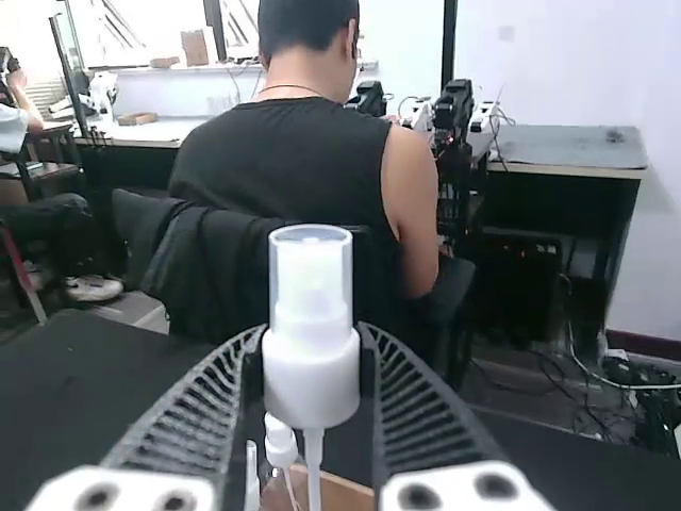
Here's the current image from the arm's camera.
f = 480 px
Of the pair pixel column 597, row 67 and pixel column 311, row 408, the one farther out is pixel column 597, row 67.
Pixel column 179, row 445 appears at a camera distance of 0.09 metres.
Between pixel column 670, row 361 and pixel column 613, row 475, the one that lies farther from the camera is pixel column 670, row 361.
